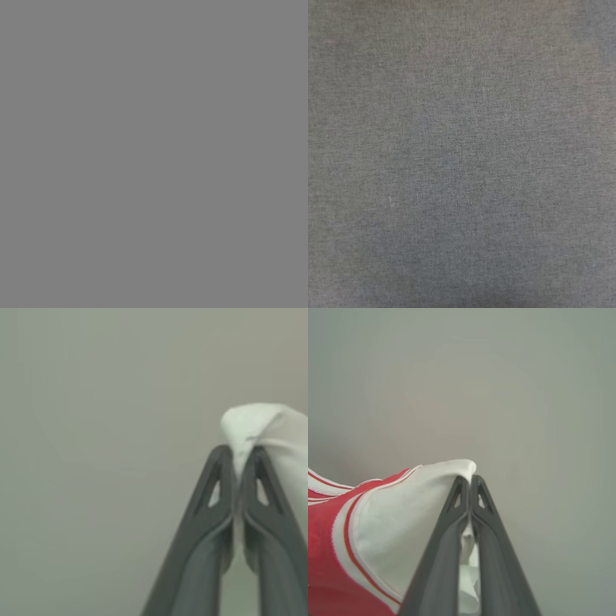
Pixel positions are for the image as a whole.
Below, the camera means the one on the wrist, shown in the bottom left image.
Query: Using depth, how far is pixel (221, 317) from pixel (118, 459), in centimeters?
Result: About 16.0 centimeters, straight-line.
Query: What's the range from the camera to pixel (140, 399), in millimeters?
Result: Pixel (140, 399) sits about 351 millimeters away.
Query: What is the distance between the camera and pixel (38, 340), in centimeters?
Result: Pixel (38, 340) sits about 32.1 centimeters away.
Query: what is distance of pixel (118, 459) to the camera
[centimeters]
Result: About 37.0 centimeters.
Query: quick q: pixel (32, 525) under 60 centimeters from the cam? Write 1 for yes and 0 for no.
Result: 1
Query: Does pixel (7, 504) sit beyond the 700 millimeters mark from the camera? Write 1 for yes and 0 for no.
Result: 0
